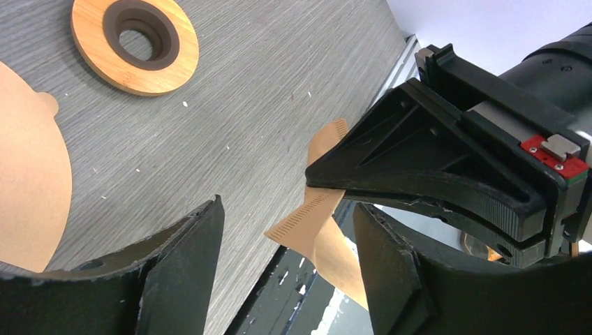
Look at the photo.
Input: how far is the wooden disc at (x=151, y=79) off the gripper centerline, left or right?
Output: About 0.121 m left.
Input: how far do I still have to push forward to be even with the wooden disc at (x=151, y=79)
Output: 0.142 m from the fingertips.
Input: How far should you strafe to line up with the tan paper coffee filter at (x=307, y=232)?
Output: Approximately 0.009 m right.
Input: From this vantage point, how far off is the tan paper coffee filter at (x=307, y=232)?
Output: Somewhere near 0.158 m.
